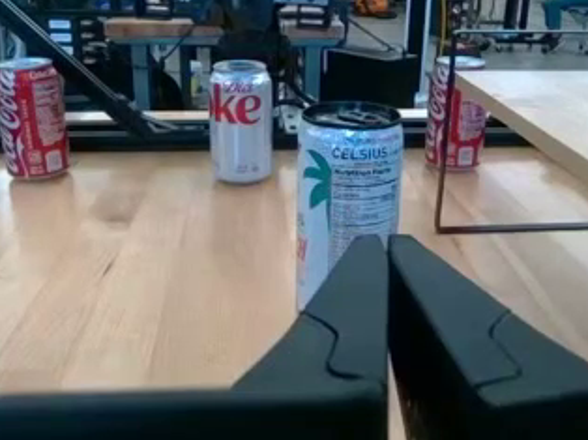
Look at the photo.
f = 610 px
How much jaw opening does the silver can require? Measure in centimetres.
6.5 centimetres.
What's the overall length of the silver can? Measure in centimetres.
12.8 centimetres.
